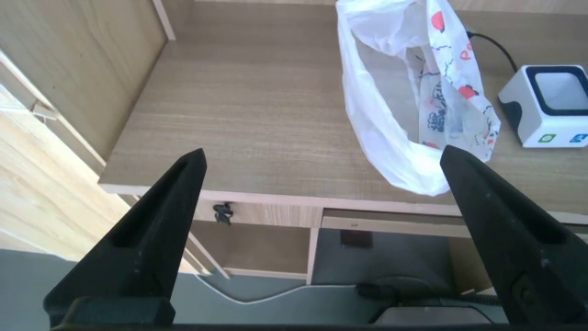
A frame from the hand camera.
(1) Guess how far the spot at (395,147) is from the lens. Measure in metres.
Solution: 0.348 m
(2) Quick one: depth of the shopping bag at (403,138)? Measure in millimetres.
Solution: 329 mm
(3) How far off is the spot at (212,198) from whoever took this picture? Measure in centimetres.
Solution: 41.8 cm
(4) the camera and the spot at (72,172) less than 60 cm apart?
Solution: yes
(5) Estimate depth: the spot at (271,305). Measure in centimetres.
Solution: 98.5 cm
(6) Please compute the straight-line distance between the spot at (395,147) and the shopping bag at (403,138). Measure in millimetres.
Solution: 21 mm
